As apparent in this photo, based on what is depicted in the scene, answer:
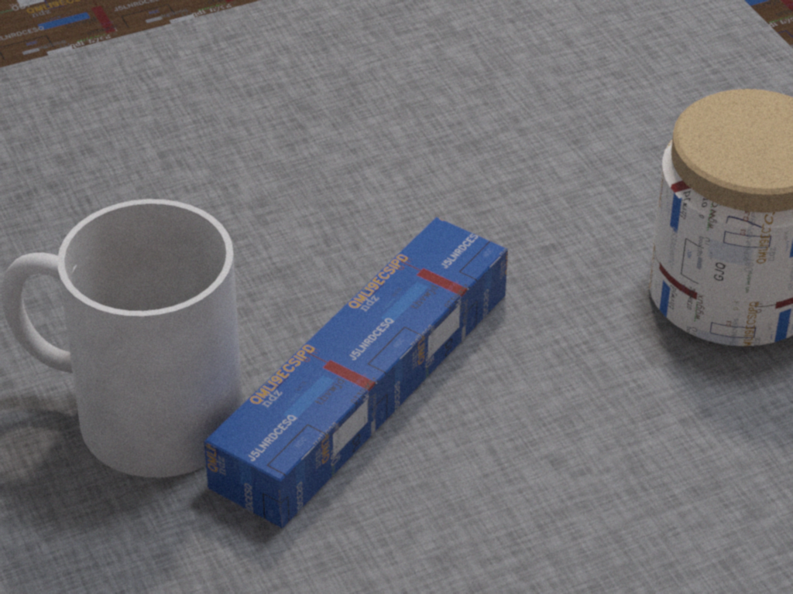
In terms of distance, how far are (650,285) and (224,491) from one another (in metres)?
0.25

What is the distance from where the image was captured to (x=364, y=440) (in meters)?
1.01

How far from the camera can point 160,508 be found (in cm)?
98.4

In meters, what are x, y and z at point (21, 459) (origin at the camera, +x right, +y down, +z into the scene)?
(-0.178, 0.078, 1.006)

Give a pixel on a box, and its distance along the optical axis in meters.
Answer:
(355, 372), 1.003 meters

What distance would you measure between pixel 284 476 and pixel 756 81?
42.8cm

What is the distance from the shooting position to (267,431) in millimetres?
975

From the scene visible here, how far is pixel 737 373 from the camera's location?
1.05 metres

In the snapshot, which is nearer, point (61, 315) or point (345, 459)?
point (345, 459)

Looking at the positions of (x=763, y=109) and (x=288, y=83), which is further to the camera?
(x=288, y=83)

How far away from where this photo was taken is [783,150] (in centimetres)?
101.5

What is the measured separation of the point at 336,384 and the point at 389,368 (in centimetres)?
2.7

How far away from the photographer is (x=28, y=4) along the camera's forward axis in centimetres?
260.7

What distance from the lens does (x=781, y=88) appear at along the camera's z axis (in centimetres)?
122.2

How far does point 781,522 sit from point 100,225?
0.34 m

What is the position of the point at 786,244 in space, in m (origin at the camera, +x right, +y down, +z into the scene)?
(0.187, -0.025, 1.013)

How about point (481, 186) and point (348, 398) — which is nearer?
point (348, 398)

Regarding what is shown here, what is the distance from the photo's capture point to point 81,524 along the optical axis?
0.98 metres
